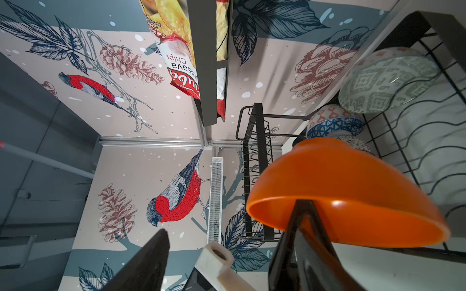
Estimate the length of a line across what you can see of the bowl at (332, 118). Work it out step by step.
Physical span: about 5.6 cm
Opposite edges: (333, 104), (335, 131)
Span in pixels = sqrt((335 - 333)^2 + (131 - 104)^2) = 27 px
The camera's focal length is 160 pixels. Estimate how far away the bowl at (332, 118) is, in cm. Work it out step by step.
Distance from the camera = focal length * physical span / span in pixels = 160 * 5.6 / 27 = 33.2 cm
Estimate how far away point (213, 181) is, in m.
0.765
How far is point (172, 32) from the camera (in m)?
0.280
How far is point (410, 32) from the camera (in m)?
0.234
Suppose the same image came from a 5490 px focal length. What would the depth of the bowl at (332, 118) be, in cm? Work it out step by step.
Distance from the camera = focal length * physical span / span in pixels = 5490 * 5.6 / 27 = 1138.7 cm
